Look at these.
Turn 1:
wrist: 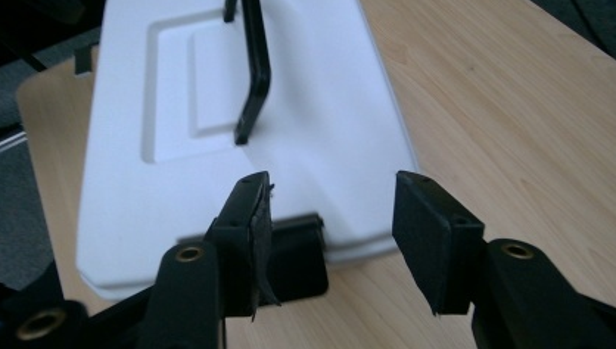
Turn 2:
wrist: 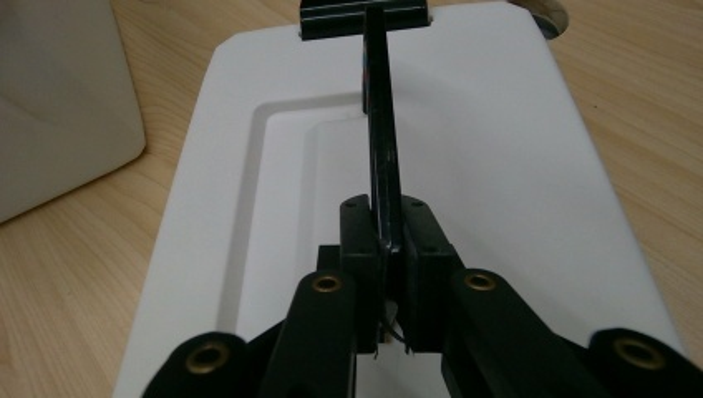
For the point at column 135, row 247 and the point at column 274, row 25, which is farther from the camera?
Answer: the point at column 274, row 25
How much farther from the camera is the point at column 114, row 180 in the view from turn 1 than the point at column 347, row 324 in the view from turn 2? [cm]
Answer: 13.9 cm
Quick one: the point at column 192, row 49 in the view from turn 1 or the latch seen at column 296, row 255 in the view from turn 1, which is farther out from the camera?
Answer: the point at column 192, row 49 in the view from turn 1
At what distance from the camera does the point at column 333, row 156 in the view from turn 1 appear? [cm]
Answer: 19.5 cm
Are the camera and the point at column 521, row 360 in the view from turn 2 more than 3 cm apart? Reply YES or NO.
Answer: YES
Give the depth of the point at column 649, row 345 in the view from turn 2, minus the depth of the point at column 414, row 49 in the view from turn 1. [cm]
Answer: -31.5 cm
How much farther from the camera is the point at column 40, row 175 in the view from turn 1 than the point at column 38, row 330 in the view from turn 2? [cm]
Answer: 14.4 cm
